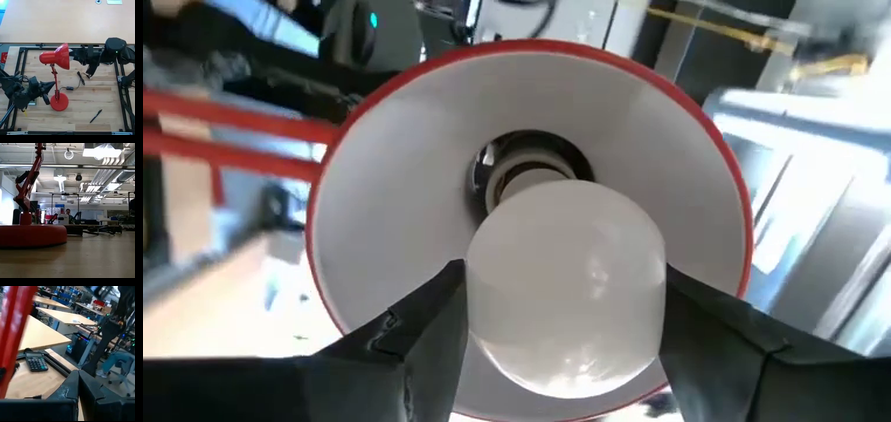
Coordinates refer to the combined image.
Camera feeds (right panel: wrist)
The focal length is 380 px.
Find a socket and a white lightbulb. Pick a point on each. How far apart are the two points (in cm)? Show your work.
Socket: at (519, 170), depth ≈ 13.6 cm
White lightbulb: at (565, 282), depth ≈ 9.2 cm
Gap across the image ≈ 3.4 cm
Depth gap = 13.6 − 9.2 = 4.4 cm
Total distance = √(gap across the image² + depth gap²) = √(3.4² + 4.4²) = 5.6 cm
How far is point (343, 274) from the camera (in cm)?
13.2
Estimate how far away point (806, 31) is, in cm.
234.3
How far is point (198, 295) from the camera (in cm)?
76.0
